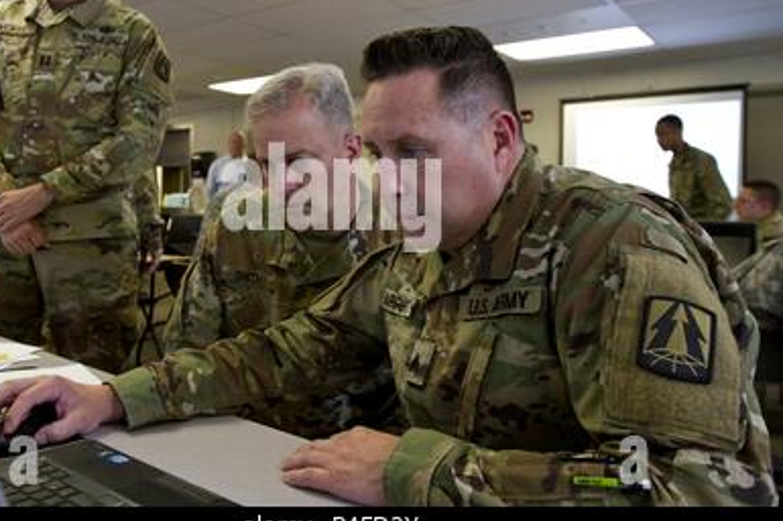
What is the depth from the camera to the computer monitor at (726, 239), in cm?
229.3
